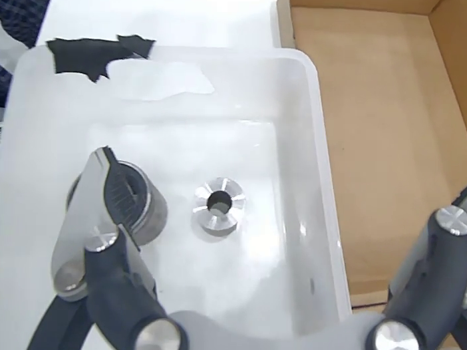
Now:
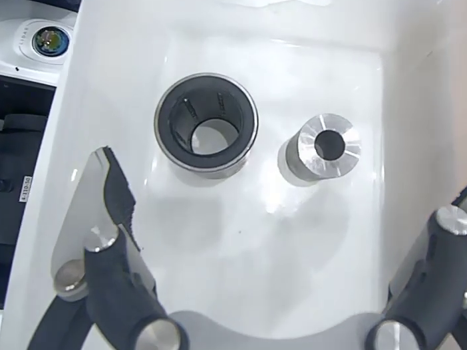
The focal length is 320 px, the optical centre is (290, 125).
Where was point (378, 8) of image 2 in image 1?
[253, 89]
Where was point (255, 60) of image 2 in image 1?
[166, 140]
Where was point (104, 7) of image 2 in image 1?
[23, 122]
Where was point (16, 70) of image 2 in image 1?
out of view
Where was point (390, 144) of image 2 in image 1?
[286, 193]
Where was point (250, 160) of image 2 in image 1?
[166, 224]
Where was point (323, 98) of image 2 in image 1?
[226, 163]
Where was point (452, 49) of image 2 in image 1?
[302, 114]
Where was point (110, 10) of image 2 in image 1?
[29, 122]
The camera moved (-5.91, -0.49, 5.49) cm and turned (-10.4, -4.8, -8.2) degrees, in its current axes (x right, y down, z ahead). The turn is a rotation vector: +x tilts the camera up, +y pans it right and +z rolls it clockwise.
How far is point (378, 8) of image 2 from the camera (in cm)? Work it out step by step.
Match in image 1: (253, 89)
Lens distortion: small
With the camera's turn undone = (253, 89) rotated by (10.4, 4.8, 8.2) degrees = (289, 26)
Shift in x = 289 − 378 = -89 px
Pixels from centre = 289 − 290 = -1 px
Depth = (focal length × move right − pixels from centre × move ahead) / shift = (320 × (-5.91) − (-1) × 5.49) / (-89) = (-1891.2 − (-5.49)) / (-89) = -1885.71 / (-89) = 21.2 cm
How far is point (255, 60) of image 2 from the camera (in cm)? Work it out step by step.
Match in image 1: (166, 140)
Lens distortion: small
With the camera's turn undone = (166, 140) rotated by (10.4, 4.8, 8.2) degrees = (198, 66)
Shift in x = 198 − 255 = -57 px
Pixels from centre = 198 − 290 = -92 px
Depth = (focal length × move right − pixels from centre × move ahead) / shift = (320 × (-5.91) − (-92) × 5.49) / (-57) = (-1891.2 − (-505.08)) / (-57) = -1386.12 / (-57) = 24.3 cm
